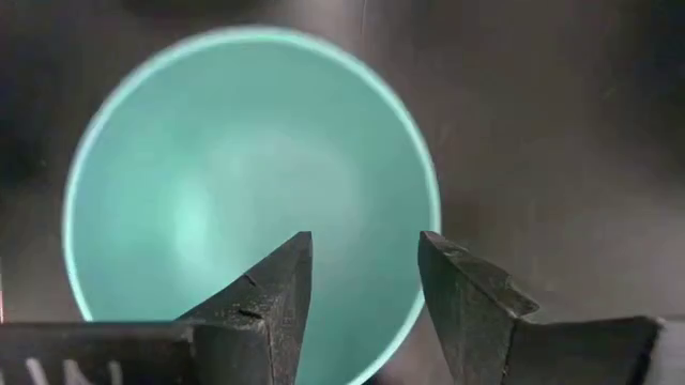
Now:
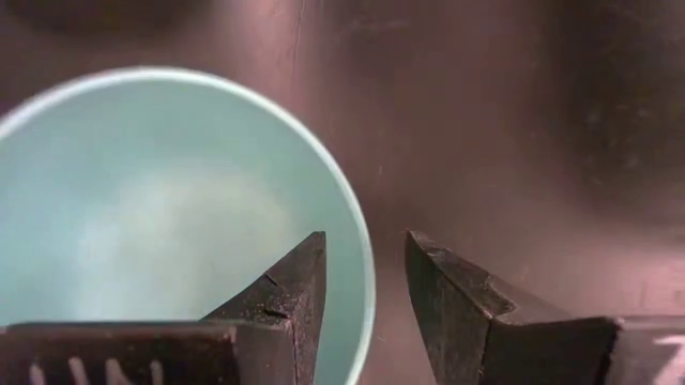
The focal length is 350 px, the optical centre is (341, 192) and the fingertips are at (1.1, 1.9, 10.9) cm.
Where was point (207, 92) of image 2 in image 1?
[286, 52]
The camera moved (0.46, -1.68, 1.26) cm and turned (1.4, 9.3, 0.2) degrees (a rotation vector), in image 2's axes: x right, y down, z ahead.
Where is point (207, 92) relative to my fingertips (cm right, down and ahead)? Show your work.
Same point in image 1: (286, 52)
Lens distortion: small
With the camera's turn undone = (286, 52) rotated by (-1.4, -9.3, -0.2) degrees = (226, 57)
Shift in y = 57 − 92 = -35 px
Pixels from centre = 57 − 192 = -135 px
Depth = (focal length × move down − pixels from centre × move ahead) / shift = (350 × (-1.68) − (-135) × 1.26) / (-35) = (-588 − (-170.1)) / (-35) = -417.9 / (-35) = 11.9 cm
Right of the camera = (x − centre x) × depth / focal length = (207 − 341) × 11.9 / 350 = -4.6 cm
Down from the camera = (y − centre y) × depth / focal length = (92 − 192) × 11.9 / 350 = -3.4 cm
Offset = (right, down, depth) − fingertips = (-4.6, -3.4, 11.9) − (1.1, 1.9, 10.9) = (-5.7, -5.3, 1.0) cm
Between the fingers? no
